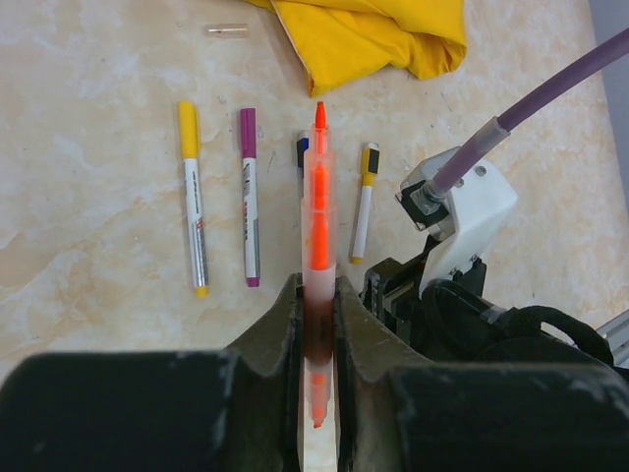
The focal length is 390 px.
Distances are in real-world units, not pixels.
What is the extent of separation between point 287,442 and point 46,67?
0.282 metres

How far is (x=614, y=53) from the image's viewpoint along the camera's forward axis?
0.120 metres

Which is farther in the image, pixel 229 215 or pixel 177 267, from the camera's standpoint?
pixel 229 215

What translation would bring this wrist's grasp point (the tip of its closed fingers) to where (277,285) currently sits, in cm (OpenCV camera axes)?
(-3.5, 2.0, 16.2)

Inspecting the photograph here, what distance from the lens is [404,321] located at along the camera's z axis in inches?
8.44

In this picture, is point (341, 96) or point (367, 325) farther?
point (341, 96)

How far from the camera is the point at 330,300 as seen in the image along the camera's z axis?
0.116m

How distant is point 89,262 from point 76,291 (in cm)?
2.0

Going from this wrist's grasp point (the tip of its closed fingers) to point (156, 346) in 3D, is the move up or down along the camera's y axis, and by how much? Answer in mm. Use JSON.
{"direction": "down", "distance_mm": 57}

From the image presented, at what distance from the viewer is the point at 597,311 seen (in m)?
0.545

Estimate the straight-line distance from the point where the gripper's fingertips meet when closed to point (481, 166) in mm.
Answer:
116

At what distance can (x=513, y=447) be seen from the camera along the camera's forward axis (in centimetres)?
3.0

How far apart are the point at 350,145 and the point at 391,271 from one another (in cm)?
17.0

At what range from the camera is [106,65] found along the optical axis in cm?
26.1

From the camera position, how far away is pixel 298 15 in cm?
30.9

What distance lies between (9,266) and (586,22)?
78.5 centimetres

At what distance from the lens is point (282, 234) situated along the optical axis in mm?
316

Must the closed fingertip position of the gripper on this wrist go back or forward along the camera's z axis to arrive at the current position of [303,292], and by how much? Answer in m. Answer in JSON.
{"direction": "back", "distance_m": 0.028}

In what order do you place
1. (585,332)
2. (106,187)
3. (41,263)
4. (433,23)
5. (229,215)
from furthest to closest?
(433,23) > (229,215) > (106,187) > (41,263) > (585,332)

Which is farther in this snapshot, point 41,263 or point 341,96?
point 341,96

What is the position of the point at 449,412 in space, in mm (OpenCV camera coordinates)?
(11, 15, 32)

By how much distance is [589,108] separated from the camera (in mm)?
576

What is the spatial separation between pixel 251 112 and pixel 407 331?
0.655ft

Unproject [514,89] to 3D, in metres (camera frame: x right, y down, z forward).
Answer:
(0.249, -0.187, 0.486)

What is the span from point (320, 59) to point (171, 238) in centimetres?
18.6

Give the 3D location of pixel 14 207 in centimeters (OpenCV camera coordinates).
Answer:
(-18.6, -1.7, 23.1)

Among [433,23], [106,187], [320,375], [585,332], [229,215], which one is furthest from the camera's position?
[433,23]
